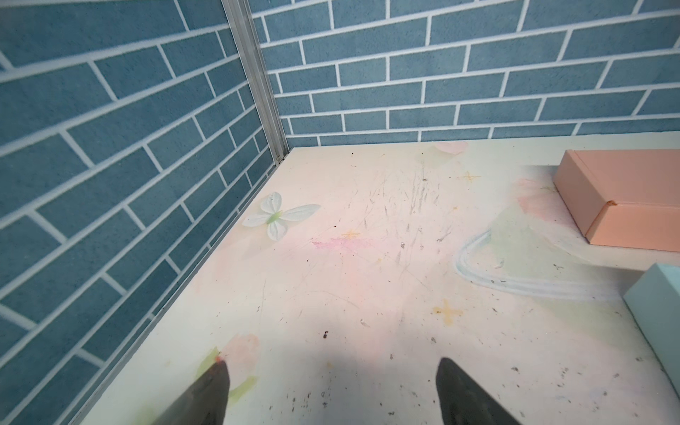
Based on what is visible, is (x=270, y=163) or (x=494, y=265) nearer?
(x=494, y=265)

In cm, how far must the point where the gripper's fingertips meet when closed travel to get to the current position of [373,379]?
11.6

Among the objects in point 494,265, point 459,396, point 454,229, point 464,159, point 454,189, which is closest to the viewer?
point 459,396

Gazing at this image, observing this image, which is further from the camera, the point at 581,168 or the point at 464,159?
the point at 464,159

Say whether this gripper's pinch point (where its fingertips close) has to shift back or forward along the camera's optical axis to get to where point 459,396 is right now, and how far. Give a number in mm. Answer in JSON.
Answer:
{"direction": "back", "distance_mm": 20}

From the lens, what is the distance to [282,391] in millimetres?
193

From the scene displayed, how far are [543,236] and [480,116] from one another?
0.273 m

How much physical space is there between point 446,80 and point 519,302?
1.204ft

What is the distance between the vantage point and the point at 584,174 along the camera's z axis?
249 mm

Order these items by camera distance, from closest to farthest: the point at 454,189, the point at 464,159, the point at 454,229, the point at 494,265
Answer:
the point at 494,265 < the point at 454,229 < the point at 454,189 < the point at 464,159

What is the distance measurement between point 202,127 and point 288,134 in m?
0.222

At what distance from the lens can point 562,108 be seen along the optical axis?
1.297ft

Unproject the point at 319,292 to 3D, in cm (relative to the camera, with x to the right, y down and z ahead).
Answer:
(-1.2, 6.1, 25.6)

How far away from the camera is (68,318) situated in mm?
240

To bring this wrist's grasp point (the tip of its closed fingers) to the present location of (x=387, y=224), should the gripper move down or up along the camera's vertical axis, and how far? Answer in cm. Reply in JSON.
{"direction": "up", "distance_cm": 6.0}

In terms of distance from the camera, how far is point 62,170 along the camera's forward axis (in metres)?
0.230

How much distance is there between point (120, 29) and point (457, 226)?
441 mm

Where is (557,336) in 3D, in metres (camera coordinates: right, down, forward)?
(0.179, 0.077, 0.187)

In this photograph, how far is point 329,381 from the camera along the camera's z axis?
193 mm

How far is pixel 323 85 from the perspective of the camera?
0.477 m

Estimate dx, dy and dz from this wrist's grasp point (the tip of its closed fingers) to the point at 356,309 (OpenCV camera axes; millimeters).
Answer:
(26, 20, 139)

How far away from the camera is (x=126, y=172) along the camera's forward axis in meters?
0.282

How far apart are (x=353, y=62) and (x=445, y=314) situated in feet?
1.400

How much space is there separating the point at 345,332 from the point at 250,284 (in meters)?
0.126

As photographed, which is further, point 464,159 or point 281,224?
point 464,159

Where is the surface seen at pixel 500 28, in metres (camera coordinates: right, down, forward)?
(0.253, -0.283, 0.356)

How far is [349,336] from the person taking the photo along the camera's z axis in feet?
0.710
